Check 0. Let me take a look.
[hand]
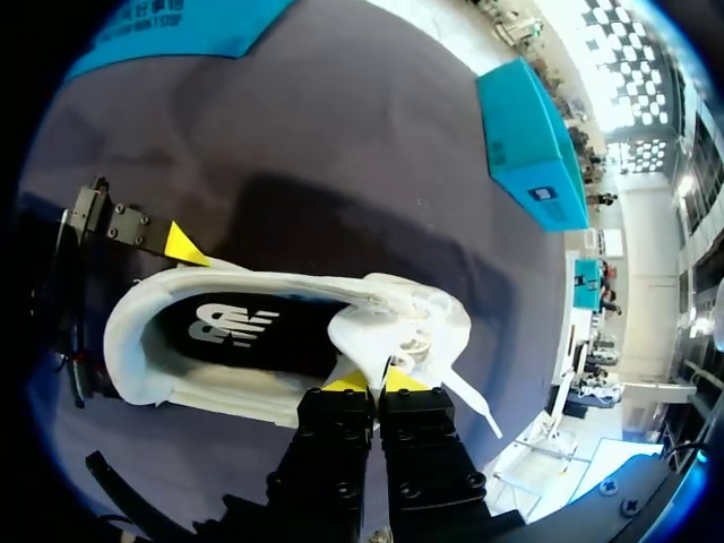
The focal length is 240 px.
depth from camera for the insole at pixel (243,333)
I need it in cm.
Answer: 13.4 cm.
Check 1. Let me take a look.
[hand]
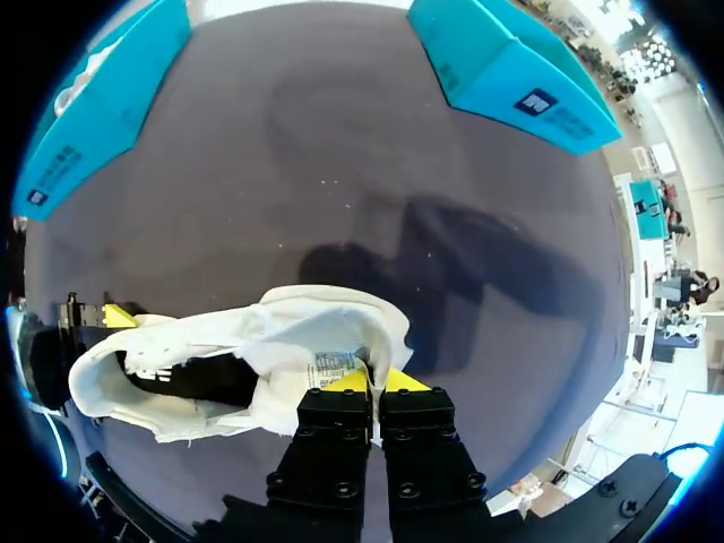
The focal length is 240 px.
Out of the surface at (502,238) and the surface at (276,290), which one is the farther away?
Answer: The surface at (502,238).
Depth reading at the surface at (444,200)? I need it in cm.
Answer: 23.2 cm.
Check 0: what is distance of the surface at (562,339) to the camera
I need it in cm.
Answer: 103.4 cm.
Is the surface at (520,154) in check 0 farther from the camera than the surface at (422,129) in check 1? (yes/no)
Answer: Yes.
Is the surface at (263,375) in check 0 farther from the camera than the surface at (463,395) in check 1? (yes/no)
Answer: No.
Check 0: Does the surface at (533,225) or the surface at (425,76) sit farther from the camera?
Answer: The surface at (533,225).
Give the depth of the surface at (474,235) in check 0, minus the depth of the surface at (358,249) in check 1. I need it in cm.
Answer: 12.0 cm.
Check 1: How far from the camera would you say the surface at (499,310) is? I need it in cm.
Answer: 24.8 cm.
